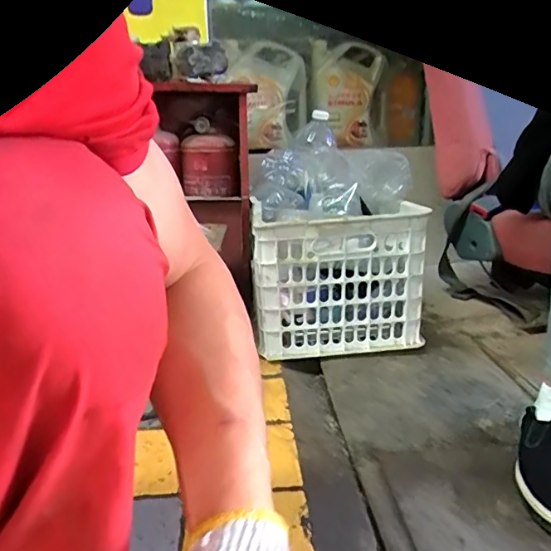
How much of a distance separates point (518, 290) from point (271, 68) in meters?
0.85

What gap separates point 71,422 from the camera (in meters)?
0.21

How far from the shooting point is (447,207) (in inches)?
48.96

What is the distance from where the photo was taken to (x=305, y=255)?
36.66 inches

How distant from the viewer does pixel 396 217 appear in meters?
0.97

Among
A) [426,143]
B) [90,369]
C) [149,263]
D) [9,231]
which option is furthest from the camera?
[426,143]

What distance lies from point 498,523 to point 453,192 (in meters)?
0.77

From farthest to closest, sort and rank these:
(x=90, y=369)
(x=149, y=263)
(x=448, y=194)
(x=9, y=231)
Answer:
(x=448, y=194) > (x=149, y=263) > (x=90, y=369) > (x=9, y=231)

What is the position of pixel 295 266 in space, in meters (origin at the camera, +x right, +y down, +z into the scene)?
(0.037, -0.016, 0.946)

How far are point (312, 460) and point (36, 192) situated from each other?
64.7cm

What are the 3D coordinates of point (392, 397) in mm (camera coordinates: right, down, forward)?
(208, 216, 888)

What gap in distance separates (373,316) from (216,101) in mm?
595

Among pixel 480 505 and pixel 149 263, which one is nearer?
pixel 149 263

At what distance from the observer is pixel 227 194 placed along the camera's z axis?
3.865 feet

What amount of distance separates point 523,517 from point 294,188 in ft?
2.44

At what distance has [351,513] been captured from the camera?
2.126 ft

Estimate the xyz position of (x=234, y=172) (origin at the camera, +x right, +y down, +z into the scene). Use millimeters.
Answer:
(-95, -240, 1163)

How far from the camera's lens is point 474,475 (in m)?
0.70

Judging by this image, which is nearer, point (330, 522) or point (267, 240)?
point (330, 522)

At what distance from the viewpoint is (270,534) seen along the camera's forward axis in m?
0.25

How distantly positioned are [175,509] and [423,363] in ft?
1.92

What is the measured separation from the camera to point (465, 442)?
0.77 m

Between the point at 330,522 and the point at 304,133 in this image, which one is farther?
the point at 304,133
